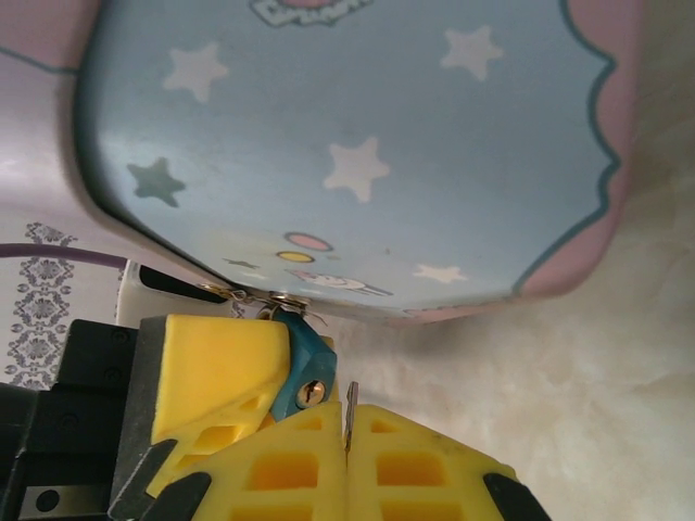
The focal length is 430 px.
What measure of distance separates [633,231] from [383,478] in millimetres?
97

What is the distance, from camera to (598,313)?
0.126 metres

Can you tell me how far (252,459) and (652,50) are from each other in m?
0.141

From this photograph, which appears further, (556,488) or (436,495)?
(556,488)

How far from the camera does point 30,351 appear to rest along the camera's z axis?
2.055 feet

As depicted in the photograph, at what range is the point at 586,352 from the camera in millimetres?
129

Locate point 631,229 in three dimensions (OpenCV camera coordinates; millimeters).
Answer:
(79, -10, 118)

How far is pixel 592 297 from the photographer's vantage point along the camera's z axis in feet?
0.421

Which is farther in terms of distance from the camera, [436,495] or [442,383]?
[442,383]

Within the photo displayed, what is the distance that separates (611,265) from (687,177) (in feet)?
0.096

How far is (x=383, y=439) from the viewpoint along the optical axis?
74 millimetres

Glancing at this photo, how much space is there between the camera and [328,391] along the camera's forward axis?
4.50 inches

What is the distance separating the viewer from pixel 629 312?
117mm

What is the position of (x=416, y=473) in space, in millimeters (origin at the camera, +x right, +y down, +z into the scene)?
(12, 36, 73)

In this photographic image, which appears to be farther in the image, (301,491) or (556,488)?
(556,488)

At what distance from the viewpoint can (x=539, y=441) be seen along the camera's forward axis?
0.144 m

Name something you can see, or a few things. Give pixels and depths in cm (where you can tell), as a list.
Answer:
- tin (358, 141)
- keyhole (313, 393): 11.1 cm
- padlock (295, 353): 11.2 cm
- key (350, 418): 8.4 cm

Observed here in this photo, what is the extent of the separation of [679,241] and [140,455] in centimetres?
14.5
